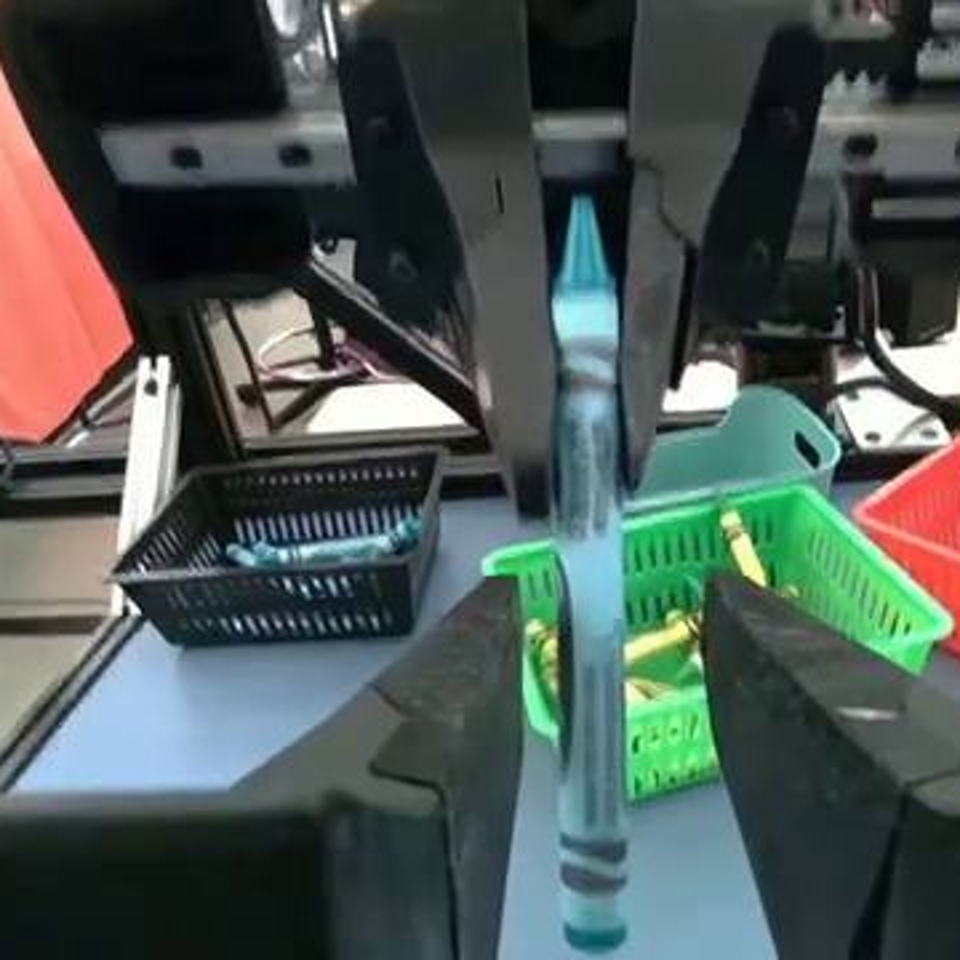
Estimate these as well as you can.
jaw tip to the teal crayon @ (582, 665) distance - 0.3 inches
